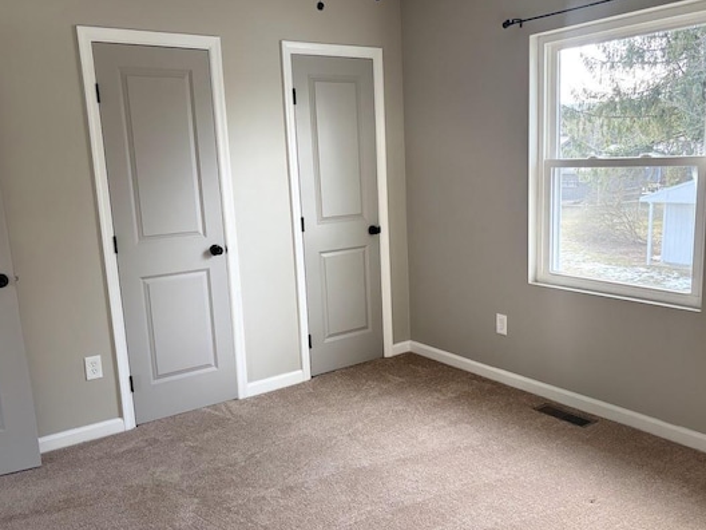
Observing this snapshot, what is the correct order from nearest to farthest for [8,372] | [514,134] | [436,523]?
[436,523], [8,372], [514,134]

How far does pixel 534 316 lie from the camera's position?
11.8 feet

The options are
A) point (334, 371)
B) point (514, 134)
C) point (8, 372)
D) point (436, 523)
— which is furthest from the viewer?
point (334, 371)

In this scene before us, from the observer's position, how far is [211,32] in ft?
11.6

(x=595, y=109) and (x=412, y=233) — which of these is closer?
(x=595, y=109)

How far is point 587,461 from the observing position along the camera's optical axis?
2835 mm

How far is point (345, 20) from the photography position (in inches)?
157

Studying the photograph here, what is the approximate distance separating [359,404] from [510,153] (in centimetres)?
169

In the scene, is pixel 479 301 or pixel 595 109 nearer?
pixel 595 109

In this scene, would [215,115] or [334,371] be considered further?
[334,371]

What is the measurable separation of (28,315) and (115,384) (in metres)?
0.58

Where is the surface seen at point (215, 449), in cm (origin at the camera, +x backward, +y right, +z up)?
(-320, -69, -93)

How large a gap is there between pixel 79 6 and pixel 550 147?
8.28ft

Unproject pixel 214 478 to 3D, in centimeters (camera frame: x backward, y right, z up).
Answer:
(-290, -63, -98)

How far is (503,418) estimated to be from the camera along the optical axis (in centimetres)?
335

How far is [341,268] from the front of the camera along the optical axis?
13.8 feet

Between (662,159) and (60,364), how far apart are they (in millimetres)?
3133

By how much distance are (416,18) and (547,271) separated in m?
1.86

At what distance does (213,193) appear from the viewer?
3.62 m

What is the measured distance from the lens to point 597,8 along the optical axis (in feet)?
9.97

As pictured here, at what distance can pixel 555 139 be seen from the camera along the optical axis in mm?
3423

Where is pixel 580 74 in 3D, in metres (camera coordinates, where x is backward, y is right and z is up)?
(-3.26, 1.19, 0.99)

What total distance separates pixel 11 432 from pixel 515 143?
9.81 feet
